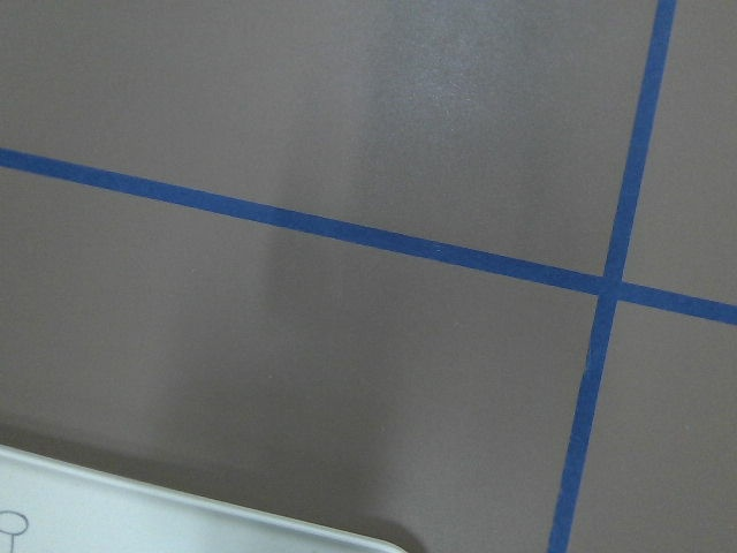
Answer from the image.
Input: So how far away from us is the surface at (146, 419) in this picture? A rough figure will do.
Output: 29 cm
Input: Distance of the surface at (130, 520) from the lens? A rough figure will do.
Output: 28 cm
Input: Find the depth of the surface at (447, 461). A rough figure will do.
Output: 28 cm
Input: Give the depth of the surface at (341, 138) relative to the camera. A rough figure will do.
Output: 29 cm
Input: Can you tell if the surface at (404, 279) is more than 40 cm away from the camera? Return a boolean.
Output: False
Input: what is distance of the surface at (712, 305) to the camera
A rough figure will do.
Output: 28 cm
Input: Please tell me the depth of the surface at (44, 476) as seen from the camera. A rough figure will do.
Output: 28 cm
